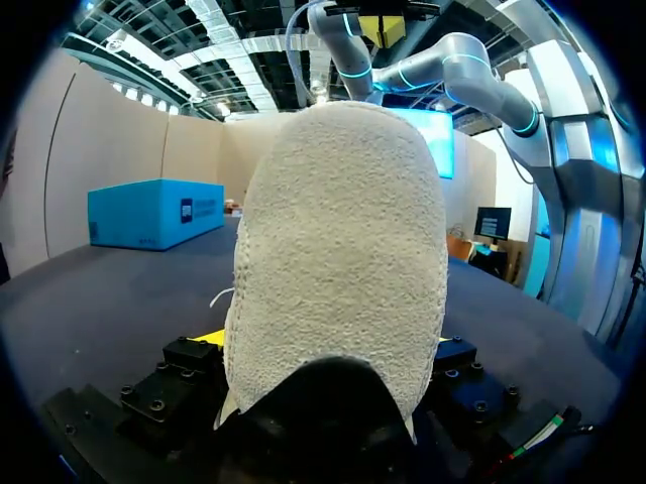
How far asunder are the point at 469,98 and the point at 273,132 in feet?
7.889

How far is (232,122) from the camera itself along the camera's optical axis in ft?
7.379

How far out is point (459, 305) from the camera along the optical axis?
211mm

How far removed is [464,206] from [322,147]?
2.668 meters

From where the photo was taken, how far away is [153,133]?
4.923ft

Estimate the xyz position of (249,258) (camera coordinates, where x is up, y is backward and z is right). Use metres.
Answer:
(-0.003, -0.062, -0.021)

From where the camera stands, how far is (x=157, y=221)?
0.320 meters

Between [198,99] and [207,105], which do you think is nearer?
[198,99]

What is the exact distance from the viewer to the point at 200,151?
2092 millimetres

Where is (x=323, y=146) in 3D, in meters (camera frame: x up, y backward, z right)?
(0.031, -0.062, 0.001)

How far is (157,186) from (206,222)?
0.779 ft

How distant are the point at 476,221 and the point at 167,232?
2937mm

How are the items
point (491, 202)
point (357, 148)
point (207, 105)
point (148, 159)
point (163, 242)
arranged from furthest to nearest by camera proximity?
point (207, 105) > point (491, 202) > point (148, 159) > point (163, 242) > point (357, 148)

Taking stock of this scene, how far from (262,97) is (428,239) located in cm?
610.6

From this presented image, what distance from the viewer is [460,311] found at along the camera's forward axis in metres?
0.197

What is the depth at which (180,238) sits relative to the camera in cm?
39.8

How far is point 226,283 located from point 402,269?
0.233 meters

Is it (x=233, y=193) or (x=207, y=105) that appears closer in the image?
(x=233, y=193)

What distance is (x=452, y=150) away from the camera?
151.9cm

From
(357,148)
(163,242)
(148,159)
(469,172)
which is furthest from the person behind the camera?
(469,172)

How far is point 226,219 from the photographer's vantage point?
84.1 cm

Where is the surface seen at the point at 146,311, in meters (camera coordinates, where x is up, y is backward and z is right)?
(-0.062, -0.148, -0.168)

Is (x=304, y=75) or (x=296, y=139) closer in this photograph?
(x=296, y=139)
